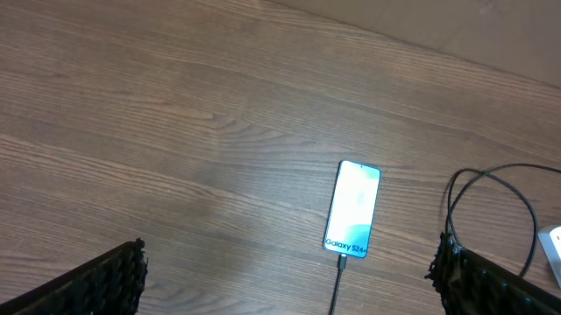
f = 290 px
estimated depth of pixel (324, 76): 540 mm
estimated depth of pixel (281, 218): 478 mm
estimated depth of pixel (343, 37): 562 mm
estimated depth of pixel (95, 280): 68 mm
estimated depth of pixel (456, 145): 547 mm
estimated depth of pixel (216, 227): 462 mm
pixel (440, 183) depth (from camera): 528 mm
